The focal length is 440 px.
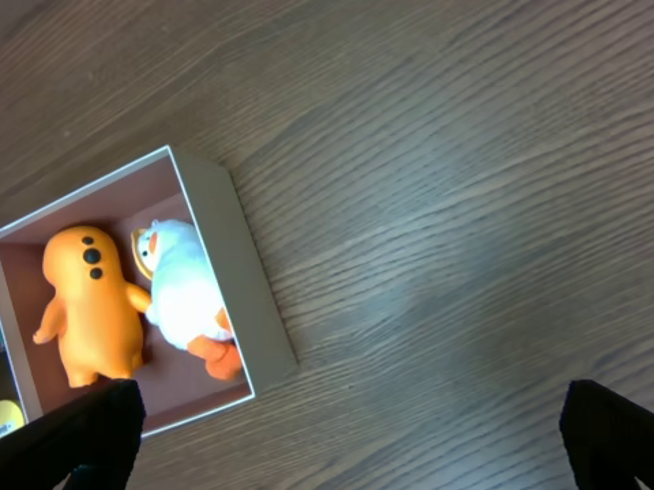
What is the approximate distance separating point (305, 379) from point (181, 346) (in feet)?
0.357

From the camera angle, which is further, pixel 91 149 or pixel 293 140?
pixel 91 149

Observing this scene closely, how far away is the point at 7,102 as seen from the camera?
48.7cm

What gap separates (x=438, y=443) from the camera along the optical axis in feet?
1.170

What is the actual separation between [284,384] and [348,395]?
0.191 ft

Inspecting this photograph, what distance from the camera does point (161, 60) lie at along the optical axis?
437 mm

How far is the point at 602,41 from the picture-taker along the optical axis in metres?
0.332

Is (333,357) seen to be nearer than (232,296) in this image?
No

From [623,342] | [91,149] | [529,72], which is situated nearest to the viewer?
[623,342]

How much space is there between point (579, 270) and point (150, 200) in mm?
373

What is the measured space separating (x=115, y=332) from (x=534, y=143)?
0.384 meters

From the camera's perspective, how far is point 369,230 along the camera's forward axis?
0.376 meters

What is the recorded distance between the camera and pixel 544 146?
0.341 m

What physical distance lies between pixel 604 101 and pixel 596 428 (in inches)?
13.12

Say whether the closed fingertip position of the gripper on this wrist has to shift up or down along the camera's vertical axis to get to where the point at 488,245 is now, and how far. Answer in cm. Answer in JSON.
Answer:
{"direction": "up", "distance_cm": 3.4}

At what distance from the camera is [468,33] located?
1.178 ft

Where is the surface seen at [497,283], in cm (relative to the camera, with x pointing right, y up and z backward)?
(13.7, -3.1, -34.7)

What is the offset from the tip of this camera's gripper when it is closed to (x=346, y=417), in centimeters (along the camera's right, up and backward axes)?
(1.4, -11.3, -28.2)

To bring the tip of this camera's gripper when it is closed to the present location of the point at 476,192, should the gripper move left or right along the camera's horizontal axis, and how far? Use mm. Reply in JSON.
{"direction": "right", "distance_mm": 118}

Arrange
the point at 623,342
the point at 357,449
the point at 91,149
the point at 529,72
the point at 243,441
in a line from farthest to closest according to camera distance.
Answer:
the point at 91,149, the point at 243,441, the point at 357,449, the point at 529,72, the point at 623,342

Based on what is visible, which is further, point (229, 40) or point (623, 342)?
point (229, 40)

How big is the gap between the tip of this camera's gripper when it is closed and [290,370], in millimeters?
283

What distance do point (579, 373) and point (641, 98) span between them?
215 mm

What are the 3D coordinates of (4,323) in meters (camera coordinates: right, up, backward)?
(-0.258, -0.063, -0.362)

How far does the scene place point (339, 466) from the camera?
37.8cm

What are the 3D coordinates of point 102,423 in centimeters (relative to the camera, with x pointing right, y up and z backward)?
(-4.2, -3.3, -8.4)

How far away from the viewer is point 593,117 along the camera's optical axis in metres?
0.332
